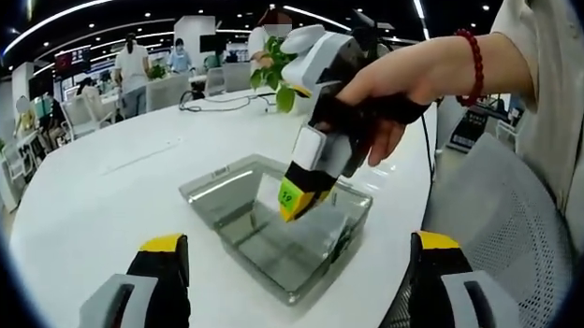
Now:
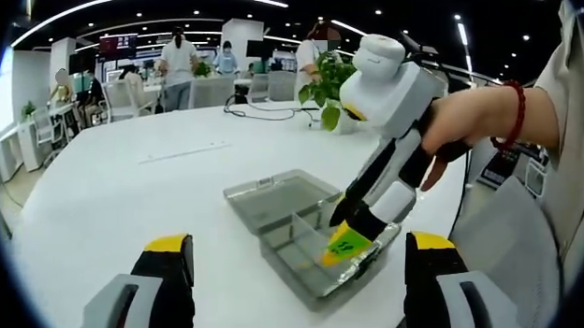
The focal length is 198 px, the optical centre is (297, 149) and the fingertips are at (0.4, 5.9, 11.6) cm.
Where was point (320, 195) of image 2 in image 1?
[279, 177]
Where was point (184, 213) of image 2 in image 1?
[147, 217]
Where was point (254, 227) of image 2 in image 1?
[212, 222]
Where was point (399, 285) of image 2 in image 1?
[381, 263]
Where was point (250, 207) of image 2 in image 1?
[207, 201]
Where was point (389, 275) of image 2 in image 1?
[368, 252]
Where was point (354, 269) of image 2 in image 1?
[326, 253]
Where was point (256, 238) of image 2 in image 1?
[217, 234]
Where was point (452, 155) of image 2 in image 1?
[404, 116]
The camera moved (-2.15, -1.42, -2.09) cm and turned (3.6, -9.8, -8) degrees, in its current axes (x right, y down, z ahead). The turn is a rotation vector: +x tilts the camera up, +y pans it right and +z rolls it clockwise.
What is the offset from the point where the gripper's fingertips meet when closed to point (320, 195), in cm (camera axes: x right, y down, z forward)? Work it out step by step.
In image 1: (279, 177)
Lens distortion: small
Corrected for the turn = (279, 177) rotated by (-3.6, 9.8, 8) degrees = (308, 189)
Shift in x = 308 - 320 = -12 px
Pixels from centre = 308 - 297 = 11 px
Depth = (focal length * move right - pixels from centre * move ahead) / shift = (198 * (-2.15) - 11 * (-2.09)) / (-12) = (-425.7 - (-22.99)) / (-12) = -402.71 / (-12) = 33.6 cm
Right of the camera ~ 4.0 cm
Down from the camera ~ 8.0 cm
From the fingertips = (right, down, depth) - fingertips = (4.0, 8.0, 33.6) - (0.4, 5.9, 11.6) = (3.6, 2.1, 22.0) cm
Would closing now pinch that exact spot? no
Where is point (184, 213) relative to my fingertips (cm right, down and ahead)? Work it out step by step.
In image 1: (147, 217)
Lens distortion: too large to triangulate
Depth ~ 27.9 cm
Right of the camera ~ -18.8 cm
Down from the camera ~ 10.6 cm
From the fingertips = (right, down, depth) - fingertips = (-18.8, 10.6, 27.9) - (0.4, 5.9, 11.6) = (-19.2, 4.7, 16.3) cm
Would closing now pinch that exact spot? no
